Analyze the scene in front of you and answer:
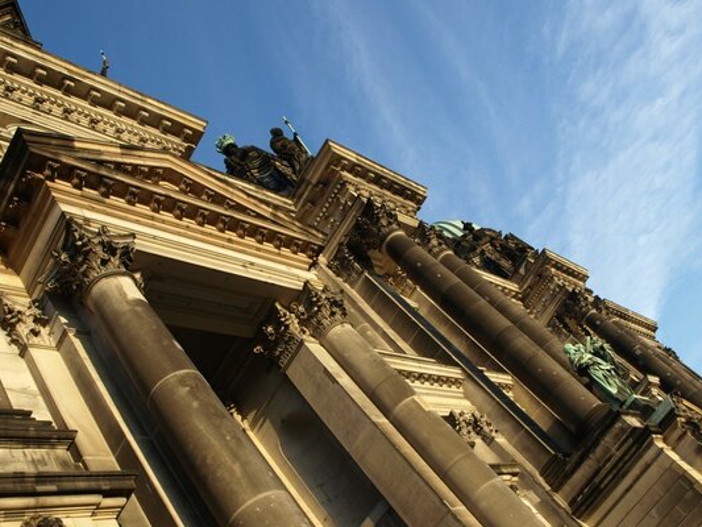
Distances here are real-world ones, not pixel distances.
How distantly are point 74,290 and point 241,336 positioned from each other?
5643 mm

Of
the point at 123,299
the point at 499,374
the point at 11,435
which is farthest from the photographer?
the point at 499,374

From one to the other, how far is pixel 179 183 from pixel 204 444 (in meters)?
7.67

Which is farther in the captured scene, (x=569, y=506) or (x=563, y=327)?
(x=563, y=327)

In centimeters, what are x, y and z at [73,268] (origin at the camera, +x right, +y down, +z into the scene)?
(-457, 8, 1245)

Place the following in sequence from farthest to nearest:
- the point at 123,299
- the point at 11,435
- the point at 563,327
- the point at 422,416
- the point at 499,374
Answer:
the point at 563,327 → the point at 499,374 → the point at 422,416 → the point at 123,299 → the point at 11,435

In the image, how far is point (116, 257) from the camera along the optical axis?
12.8 metres

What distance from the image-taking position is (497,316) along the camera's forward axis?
20.9 metres

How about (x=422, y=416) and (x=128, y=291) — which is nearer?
(x=128, y=291)

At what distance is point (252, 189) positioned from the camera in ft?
77.3

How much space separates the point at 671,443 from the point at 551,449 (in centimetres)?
276

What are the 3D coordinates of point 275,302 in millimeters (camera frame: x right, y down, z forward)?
(-1704, 883, 17085)

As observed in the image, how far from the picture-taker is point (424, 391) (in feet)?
61.8

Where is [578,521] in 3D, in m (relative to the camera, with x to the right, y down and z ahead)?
(4.94, 5.58, 16.17)

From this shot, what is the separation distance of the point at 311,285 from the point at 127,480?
7.85 metres

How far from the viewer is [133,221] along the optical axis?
14.5m

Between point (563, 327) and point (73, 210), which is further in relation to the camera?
point (563, 327)

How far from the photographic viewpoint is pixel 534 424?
60.4 feet

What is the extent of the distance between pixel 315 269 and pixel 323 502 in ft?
18.3

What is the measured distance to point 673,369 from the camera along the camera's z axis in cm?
2973

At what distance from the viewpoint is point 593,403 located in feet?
56.6

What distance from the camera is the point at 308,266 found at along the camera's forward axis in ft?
58.8

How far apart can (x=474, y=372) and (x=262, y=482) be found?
432 inches
